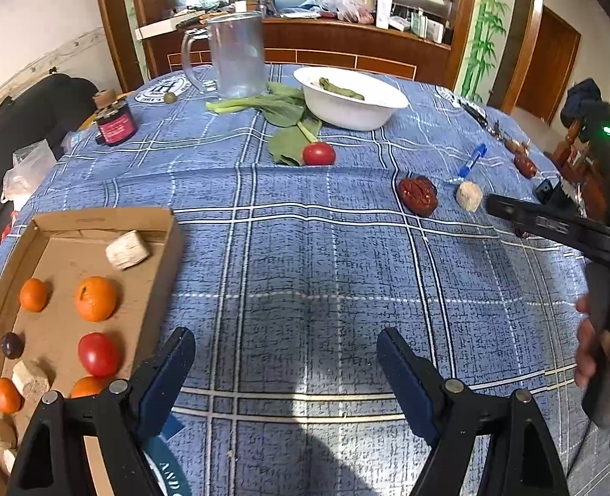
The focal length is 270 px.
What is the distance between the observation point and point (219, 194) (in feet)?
0.807

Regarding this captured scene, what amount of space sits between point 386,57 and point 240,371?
3.053 ft

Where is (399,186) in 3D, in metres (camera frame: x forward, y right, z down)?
(0.250, 0.094, -0.061)

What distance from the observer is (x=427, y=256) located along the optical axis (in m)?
0.213

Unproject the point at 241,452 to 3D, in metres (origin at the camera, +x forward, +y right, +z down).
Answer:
(0.123, -0.036, 0.123)

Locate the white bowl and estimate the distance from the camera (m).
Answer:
(350, 102), 0.267 m

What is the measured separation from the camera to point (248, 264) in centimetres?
20.1

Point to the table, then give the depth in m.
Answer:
(288, 269), 0.198 m

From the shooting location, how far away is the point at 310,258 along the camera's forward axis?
206mm

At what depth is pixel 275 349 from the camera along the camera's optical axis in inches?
6.46

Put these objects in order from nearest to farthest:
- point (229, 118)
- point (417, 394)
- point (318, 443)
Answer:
point (417, 394) → point (318, 443) → point (229, 118)

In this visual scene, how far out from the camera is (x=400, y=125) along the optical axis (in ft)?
1.115

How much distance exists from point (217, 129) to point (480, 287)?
1.149 feet

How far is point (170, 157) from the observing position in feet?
0.924

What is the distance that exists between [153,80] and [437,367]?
2.363ft

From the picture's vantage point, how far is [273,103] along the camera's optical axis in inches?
12.78

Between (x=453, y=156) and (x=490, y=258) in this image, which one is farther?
(x=453, y=156)

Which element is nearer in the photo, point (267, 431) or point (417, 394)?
point (417, 394)

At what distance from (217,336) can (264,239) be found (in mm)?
85
